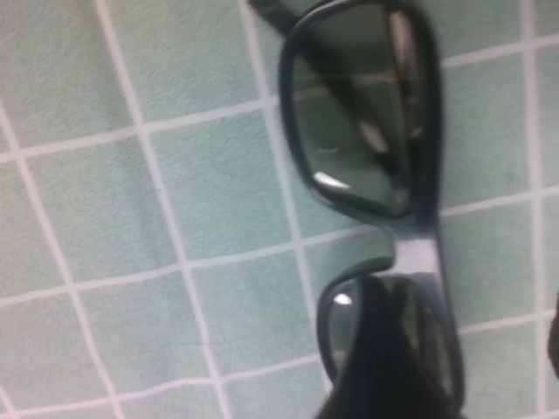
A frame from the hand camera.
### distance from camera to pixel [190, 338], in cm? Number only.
19.0

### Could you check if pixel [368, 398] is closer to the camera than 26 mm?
no

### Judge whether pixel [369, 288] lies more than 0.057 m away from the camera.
yes

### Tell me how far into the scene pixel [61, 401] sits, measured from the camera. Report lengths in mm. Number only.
198

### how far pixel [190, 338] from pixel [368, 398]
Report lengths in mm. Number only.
135

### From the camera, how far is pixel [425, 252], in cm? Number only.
17.8

